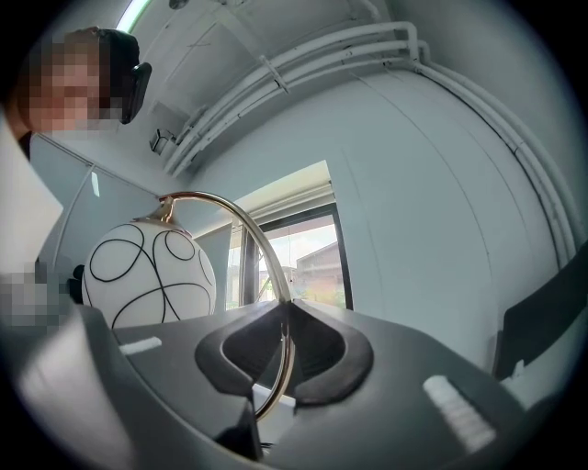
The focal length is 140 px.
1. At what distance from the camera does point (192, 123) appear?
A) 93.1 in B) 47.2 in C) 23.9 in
B
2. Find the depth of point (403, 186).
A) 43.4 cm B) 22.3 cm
A
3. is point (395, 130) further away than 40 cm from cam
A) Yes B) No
A
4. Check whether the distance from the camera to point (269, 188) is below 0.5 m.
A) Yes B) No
B
